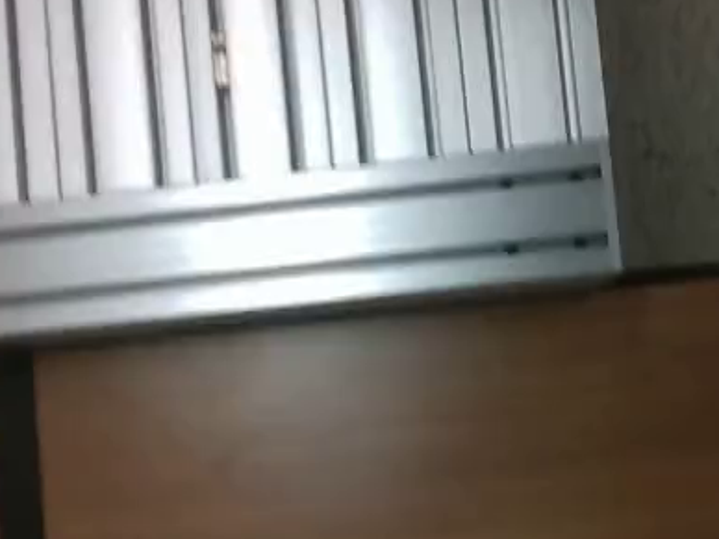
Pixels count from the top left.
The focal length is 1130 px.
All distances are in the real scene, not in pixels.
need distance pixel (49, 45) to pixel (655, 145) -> Roughly 89 cm
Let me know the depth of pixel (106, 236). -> Roughly 51 cm
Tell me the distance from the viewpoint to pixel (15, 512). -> Roughly 56 cm
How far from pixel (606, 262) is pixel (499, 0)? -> Roughly 13 cm
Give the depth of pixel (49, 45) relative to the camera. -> Roughly 53 cm
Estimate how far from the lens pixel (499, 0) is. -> Roughly 51 cm
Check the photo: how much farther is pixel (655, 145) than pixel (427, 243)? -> Roughly 79 cm
